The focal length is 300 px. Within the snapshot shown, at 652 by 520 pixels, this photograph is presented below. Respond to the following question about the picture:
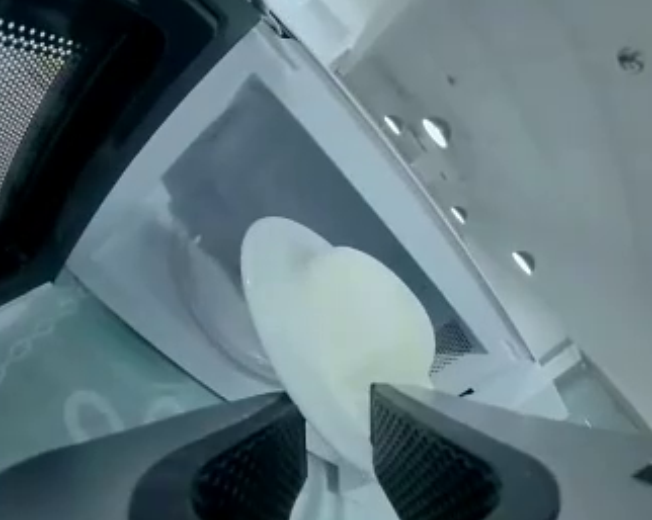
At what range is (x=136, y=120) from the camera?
0.446 feet

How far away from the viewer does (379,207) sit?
7.34 inches

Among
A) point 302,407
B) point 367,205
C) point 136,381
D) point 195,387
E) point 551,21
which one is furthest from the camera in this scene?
point 551,21

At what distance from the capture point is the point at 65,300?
0.20 metres

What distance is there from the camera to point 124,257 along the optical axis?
20.5 cm

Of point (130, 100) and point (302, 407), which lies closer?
point (302, 407)

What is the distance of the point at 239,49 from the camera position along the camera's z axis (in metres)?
0.15

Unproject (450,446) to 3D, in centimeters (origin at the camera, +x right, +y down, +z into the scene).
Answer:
(2.9, 4.4, 6.3)

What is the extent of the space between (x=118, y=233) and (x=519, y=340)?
13.07 inches

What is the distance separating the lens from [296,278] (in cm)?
12.2

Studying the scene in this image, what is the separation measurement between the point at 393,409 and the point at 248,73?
17.8 centimetres

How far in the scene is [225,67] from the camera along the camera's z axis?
5.93 inches

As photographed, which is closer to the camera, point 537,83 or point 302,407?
point 302,407

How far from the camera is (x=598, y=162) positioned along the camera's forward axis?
246.2 cm

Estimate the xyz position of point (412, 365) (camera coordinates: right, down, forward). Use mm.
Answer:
(38, 48, 131)

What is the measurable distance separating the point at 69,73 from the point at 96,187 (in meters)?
0.08

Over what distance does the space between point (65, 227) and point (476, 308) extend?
0.29 m

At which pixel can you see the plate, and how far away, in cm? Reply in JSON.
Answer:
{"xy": [331, 318], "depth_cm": 12.2}
